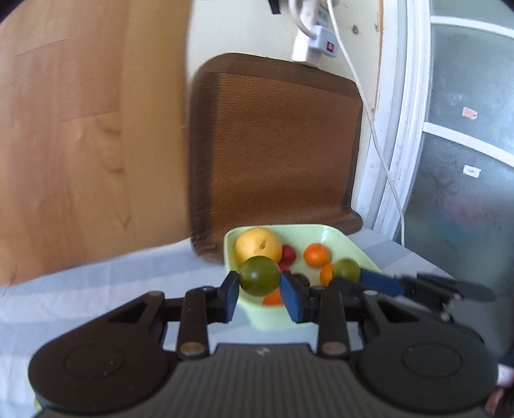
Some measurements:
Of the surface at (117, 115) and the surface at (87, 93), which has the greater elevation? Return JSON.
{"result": "surface at (87, 93)"}
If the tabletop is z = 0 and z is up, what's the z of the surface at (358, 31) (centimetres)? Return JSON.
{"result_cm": 44.8}
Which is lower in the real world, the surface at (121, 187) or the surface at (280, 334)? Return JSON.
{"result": "surface at (280, 334)"}
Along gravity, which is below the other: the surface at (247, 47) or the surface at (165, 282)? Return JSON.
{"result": "surface at (165, 282)"}
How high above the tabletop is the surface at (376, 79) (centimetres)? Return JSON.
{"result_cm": 34.5}
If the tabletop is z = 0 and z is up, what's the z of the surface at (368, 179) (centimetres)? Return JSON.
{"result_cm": 8.3}
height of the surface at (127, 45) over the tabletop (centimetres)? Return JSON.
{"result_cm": 31.9}
